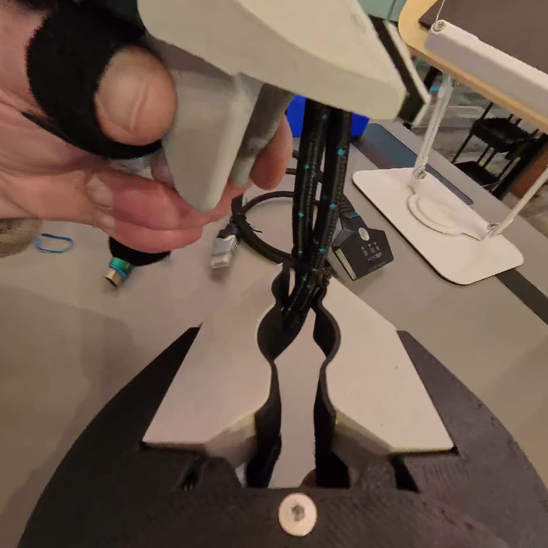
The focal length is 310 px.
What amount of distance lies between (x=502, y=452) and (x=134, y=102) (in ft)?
0.374

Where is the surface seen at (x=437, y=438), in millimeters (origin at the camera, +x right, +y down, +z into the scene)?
(35, 35, 60)

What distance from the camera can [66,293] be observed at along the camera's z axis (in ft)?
0.816

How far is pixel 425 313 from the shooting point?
303 mm

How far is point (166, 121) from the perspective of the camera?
8.9 cm

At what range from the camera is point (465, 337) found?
0.292 m

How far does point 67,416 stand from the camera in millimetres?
191

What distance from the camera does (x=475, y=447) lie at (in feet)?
0.188

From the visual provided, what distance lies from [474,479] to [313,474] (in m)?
0.165

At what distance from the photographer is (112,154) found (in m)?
0.100

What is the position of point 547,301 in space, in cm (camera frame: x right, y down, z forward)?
(33.8, 3.7, 35.4)

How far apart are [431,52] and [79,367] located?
439mm

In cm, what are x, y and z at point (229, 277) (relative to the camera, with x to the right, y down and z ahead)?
(-3.9, 0.6, 28.9)

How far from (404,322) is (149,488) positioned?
0.282 meters

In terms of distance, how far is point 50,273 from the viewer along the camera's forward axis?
0.258m

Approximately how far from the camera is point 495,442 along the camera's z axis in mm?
58

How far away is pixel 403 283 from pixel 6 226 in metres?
0.324
